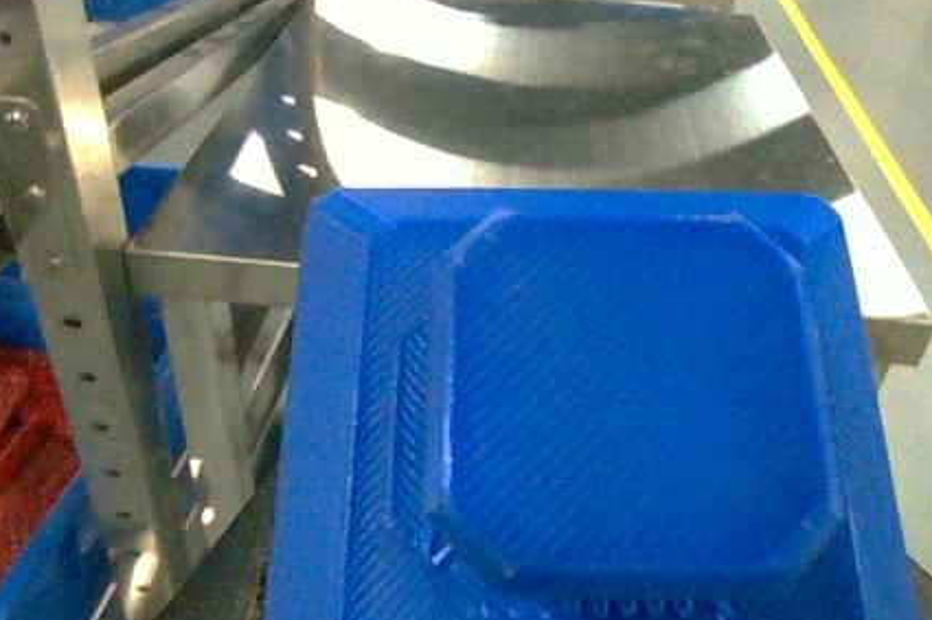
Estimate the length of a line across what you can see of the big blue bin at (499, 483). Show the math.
Actual span ≈ 4.5 cm
Edges: (279, 483), (891, 483)
Span in the image = 891 - 279 = 612 px
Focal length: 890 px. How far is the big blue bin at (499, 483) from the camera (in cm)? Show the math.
Depth = focal length × actual span / span in the image = 890 × 4.5 / 612 = 6.5 cm
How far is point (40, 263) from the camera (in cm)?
55.7
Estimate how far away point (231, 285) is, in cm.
60.2
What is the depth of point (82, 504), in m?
0.791
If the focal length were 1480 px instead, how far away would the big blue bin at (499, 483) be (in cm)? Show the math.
Depth = focal length × actual span / span in the image = 1480 × 4.5 / 612 = 10.9 cm
